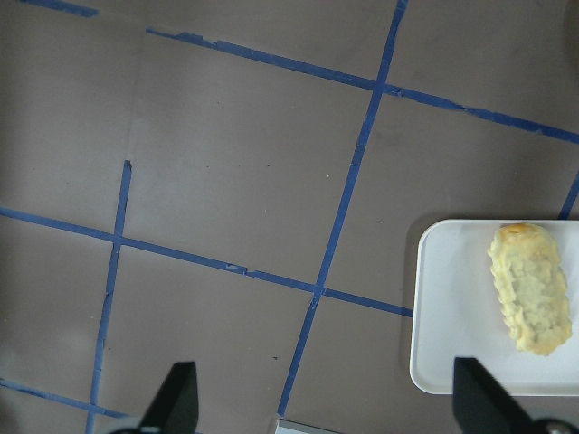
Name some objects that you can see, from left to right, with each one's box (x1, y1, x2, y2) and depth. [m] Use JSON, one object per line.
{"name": "white plastic tray", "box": [410, 220, 579, 396], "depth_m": 0.494}
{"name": "yellow bread loaf", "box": [489, 223, 572, 355], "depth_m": 0.439}

